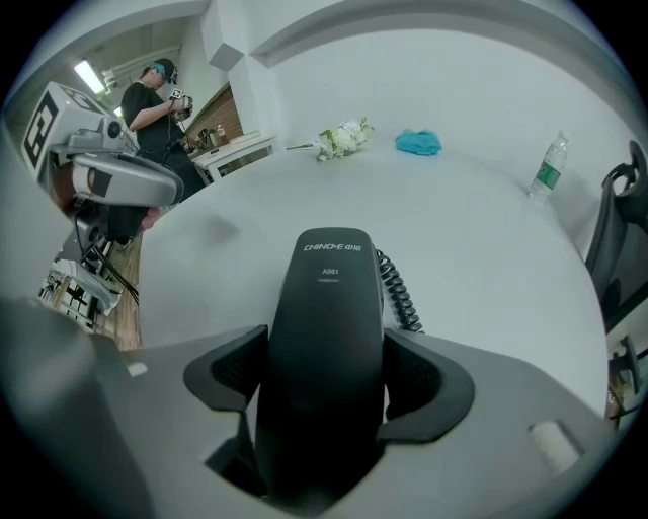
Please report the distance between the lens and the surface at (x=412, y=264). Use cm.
14.0 cm
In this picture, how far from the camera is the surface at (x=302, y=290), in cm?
9.4 cm
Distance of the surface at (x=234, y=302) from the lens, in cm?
13.4 cm
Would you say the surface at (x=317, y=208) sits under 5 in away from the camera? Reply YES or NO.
NO
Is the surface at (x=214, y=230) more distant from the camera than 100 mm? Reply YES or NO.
YES
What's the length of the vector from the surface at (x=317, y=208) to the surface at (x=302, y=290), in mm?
154 mm
